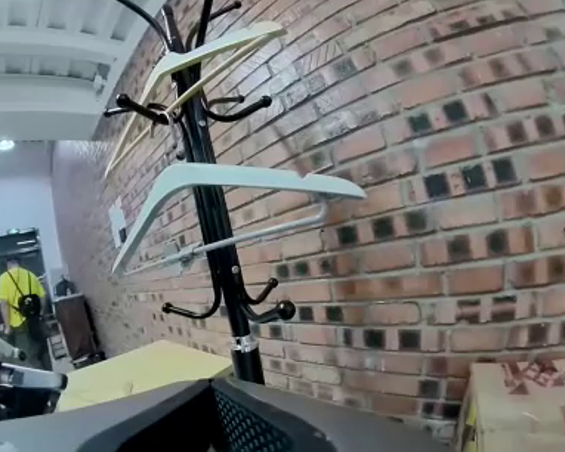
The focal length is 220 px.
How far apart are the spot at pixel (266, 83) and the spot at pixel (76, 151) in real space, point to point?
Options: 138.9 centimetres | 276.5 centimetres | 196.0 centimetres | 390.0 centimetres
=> 276.5 centimetres
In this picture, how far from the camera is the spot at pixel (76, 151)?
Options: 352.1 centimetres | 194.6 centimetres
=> 194.6 centimetres
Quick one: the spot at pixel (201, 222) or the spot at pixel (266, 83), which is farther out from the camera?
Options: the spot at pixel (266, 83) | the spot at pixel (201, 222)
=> the spot at pixel (266, 83)
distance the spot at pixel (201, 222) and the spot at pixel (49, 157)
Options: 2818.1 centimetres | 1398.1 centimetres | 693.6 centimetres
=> 693.6 centimetres
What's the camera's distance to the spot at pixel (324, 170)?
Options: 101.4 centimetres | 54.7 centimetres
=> 54.7 centimetres
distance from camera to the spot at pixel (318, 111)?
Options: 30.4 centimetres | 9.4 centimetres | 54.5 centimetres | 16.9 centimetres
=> 54.5 centimetres
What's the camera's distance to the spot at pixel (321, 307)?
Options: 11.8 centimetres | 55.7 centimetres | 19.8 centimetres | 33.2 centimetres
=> 55.7 centimetres
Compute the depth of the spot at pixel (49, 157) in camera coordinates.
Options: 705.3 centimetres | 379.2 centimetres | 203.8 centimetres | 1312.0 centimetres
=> 379.2 centimetres
